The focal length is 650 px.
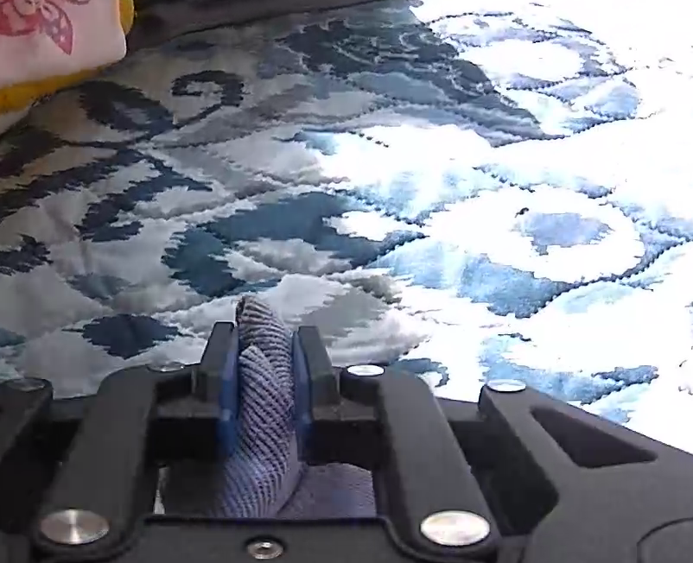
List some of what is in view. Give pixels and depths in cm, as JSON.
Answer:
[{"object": "blue patterned quilt", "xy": [350, 169], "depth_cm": 26.5}]

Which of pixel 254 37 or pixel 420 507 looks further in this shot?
pixel 254 37

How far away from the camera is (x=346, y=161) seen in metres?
0.269

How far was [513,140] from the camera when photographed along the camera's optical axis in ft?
0.967

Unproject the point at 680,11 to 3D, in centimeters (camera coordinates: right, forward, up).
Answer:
(28.3, 44.7, 20.8)

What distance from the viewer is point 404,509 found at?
69mm

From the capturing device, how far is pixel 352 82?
1.024ft

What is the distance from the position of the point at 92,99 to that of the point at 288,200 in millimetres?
117

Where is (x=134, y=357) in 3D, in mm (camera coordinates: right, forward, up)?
(-66, 195, -25)

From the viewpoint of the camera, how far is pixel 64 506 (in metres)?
0.064

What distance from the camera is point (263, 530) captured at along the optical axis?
0.065 m

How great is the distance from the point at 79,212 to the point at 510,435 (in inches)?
7.72

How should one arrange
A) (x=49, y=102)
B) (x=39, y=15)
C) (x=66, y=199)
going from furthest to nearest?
(x=49, y=102) > (x=66, y=199) > (x=39, y=15)

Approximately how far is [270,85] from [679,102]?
243 mm

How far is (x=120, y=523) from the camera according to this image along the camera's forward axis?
62mm

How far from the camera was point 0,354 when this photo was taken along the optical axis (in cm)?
18.4

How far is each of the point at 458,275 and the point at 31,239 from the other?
157 mm

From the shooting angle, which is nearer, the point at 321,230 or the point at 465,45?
the point at 321,230
